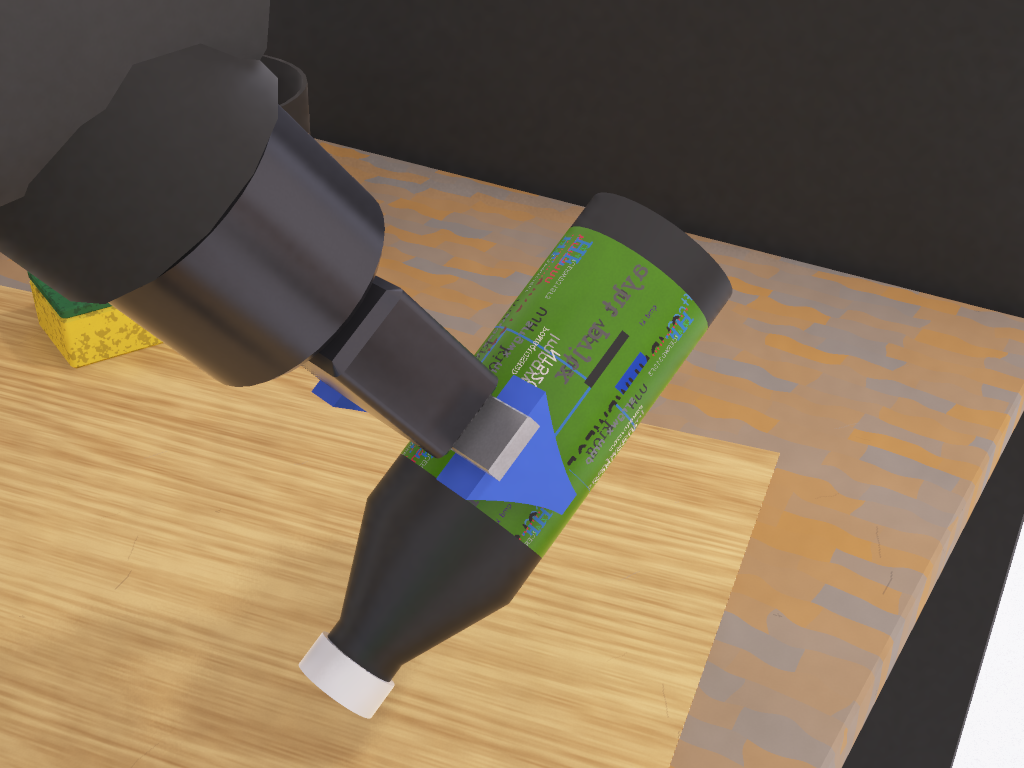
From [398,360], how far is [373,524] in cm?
8.6

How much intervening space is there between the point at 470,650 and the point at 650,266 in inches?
7.30

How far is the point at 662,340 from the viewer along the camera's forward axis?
15.59 inches

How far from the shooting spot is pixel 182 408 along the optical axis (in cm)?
64.0

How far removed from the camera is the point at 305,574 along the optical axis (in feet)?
1.73

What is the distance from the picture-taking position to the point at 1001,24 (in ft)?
2.22

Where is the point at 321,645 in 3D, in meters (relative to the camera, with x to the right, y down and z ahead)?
(-0.062, 0.086, 0.394)

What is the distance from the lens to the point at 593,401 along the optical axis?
0.39 meters

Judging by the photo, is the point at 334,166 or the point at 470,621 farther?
the point at 470,621

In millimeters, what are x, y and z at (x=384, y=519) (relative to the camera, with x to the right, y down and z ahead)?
(-41, 44, 387)

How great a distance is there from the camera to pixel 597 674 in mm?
477

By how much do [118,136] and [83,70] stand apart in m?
0.02

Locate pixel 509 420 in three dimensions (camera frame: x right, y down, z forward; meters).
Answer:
(-0.001, 0.010, 0.341)

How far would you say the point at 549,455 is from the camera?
14.27 inches

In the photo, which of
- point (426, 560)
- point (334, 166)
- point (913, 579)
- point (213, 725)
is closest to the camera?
point (334, 166)

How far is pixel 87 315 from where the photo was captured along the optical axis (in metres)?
0.66

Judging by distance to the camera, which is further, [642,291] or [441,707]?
[441,707]

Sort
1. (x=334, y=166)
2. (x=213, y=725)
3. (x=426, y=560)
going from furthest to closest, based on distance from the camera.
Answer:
1. (x=213, y=725)
2. (x=426, y=560)
3. (x=334, y=166)

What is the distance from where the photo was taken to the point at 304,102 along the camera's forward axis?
0.80 m

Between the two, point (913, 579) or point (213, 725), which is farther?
point (913, 579)

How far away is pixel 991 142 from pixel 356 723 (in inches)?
19.79

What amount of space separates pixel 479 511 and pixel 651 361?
75 millimetres

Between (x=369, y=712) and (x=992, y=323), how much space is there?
49.5 centimetres
